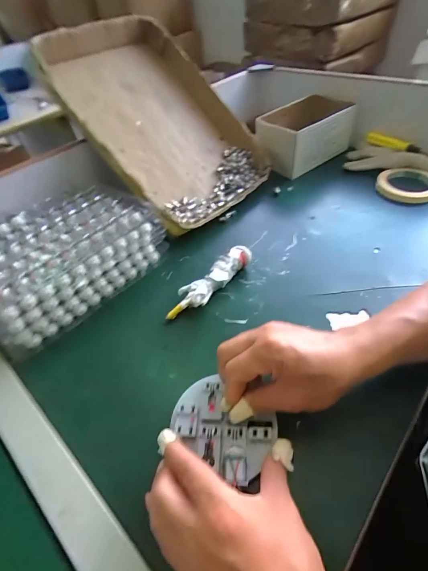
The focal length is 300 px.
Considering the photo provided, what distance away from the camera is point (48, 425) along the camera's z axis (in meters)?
0.33

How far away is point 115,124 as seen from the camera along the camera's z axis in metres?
0.53

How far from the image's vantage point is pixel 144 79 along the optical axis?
56.2 cm

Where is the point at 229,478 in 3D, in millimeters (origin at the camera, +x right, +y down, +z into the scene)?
(13, 164, 258)

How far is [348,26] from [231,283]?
149.9 centimetres

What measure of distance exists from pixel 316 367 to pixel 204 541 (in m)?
0.15

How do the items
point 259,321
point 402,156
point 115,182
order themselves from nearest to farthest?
point 259,321, point 115,182, point 402,156

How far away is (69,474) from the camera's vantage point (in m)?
0.29

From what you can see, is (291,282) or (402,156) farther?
(402,156)

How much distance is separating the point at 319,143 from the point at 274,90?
25.2cm

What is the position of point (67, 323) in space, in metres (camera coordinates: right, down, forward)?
(-0.199, 0.051, 0.411)

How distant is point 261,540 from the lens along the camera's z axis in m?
0.20

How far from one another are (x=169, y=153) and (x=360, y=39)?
1508mm

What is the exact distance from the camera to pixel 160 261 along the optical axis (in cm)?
47.7

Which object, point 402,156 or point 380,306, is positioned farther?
point 402,156

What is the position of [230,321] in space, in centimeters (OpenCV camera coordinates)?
(2.2, 4.8, 40.0)

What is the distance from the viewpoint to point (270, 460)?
0.27 meters

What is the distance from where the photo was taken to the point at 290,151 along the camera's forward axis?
61.0 cm

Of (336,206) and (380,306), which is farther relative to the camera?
(336,206)

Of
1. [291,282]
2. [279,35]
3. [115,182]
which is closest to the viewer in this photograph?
[291,282]

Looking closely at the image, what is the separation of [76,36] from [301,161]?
0.47 m

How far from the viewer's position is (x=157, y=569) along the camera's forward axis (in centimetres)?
24.4

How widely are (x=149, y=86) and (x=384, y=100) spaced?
479mm
